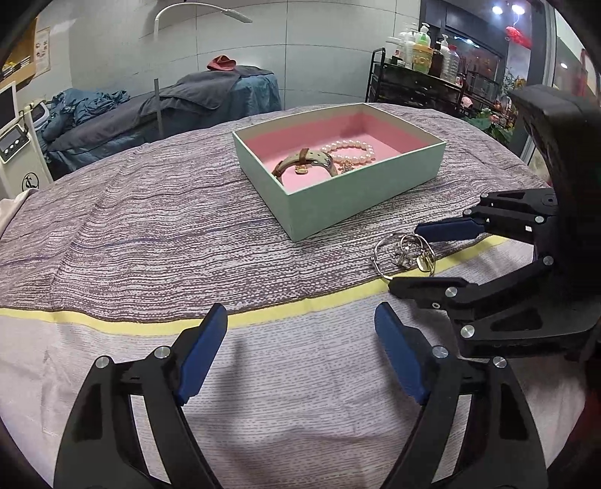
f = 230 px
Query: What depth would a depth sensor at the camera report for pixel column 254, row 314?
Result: 0.144 m
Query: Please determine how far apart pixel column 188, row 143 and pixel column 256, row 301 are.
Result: 0.332 m
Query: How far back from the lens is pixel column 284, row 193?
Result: 0.155 m
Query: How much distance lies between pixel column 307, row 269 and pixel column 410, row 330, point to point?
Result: 0.092 m
